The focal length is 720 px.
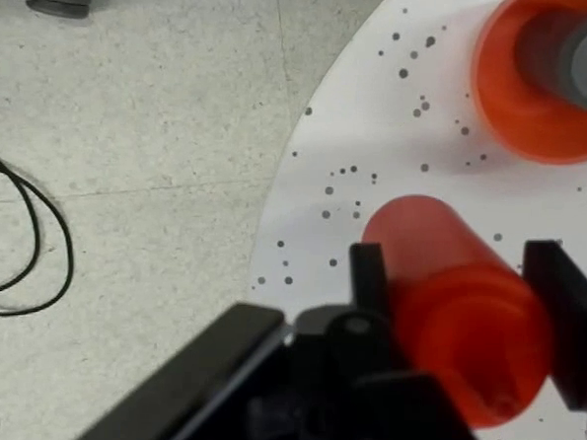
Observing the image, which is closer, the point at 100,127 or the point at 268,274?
the point at 268,274

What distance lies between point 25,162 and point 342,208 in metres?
0.686

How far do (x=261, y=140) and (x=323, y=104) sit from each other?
1.905 feet

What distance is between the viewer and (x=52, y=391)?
958 mm

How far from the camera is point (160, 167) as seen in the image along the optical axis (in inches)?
33.83

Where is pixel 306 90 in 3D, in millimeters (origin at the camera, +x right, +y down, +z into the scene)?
(15, -147, 819)

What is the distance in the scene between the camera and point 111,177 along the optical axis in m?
0.867

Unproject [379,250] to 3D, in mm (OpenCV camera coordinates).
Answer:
(19, 7, 156)

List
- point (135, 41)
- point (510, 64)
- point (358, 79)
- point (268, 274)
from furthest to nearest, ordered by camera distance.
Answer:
point (135, 41) > point (268, 274) > point (358, 79) > point (510, 64)

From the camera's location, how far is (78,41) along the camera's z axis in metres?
0.823

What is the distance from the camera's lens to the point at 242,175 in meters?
0.855

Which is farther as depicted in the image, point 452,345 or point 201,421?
point 452,345

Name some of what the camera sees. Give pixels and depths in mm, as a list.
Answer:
- orange cup (535, 121): 218 mm
- orange ketchup bottle (473, 329): 134 mm

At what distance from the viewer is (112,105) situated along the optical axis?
842mm

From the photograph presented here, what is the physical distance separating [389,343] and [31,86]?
0.807 metres

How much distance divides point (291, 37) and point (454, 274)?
0.695 m

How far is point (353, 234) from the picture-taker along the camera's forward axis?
27.8cm

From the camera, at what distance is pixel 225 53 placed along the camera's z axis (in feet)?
2.668
